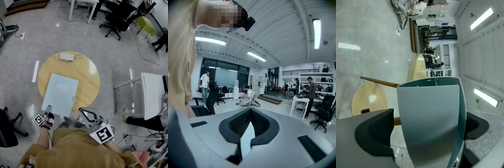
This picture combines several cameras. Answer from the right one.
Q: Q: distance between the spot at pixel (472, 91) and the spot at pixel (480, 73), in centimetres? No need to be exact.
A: Approximately 107 cm
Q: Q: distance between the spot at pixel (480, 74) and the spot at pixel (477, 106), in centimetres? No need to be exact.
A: Approximately 155 cm
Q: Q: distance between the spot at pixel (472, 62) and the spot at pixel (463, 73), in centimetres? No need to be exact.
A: Approximately 101 cm
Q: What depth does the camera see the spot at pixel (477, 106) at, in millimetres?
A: Approximately 2268 mm
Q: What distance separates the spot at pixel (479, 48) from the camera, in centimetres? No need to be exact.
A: Approximately 167 cm
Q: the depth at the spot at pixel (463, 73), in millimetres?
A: Approximately 3289 mm
